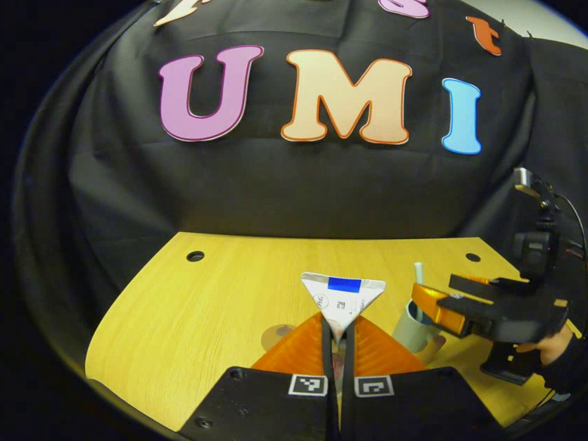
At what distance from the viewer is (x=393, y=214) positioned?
2.051 ft

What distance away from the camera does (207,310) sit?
387mm

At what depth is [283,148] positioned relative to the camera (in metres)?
0.554

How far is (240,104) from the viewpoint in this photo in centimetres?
49.4

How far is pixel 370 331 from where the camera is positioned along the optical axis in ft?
0.346

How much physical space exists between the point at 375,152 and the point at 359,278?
372mm

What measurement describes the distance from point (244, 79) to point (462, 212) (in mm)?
817

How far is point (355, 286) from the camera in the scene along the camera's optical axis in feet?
0.435

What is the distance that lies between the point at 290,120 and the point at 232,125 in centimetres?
15.2

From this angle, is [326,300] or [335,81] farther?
[335,81]

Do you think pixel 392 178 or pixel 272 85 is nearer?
pixel 272 85

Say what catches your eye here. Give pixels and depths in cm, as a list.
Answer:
- toothpaste tube (343, 297): 12.9 cm
- black-and-white square marker (308, 385): 6.1 cm

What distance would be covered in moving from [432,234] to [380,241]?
0.208 m

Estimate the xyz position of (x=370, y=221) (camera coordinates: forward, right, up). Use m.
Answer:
(0.641, 0.226, -0.003)

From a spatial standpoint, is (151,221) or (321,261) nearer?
(321,261)

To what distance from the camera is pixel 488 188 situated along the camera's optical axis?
551 mm

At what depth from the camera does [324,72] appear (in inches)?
18.12

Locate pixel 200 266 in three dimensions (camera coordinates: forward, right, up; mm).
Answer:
(524, -239, -129)
